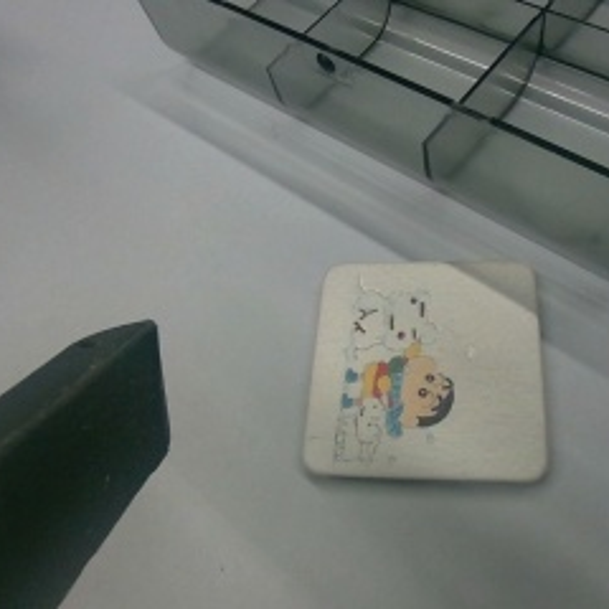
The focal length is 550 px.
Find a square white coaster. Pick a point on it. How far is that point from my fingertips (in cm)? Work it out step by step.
Where the fingertips would meet: at (425, 345), depth ≈ 11.2 cm
Square white coaster: at (425, 399), depth ≈ 13.5 cm
Ahead = object depth - fingertip depth = 13.5 - 11.2 = 2.3 cm
Right of the fingertips ≈ 0.2 cm
Down from the fingertips ≈ 1.5 cm
Straight-line distance = √(ahead² + right² + down²) = √(2.3² + 0.2² + 1.5²) = 2.8 cm
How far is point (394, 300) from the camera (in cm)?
14.8
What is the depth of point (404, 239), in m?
0.16
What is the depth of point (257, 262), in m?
0.17
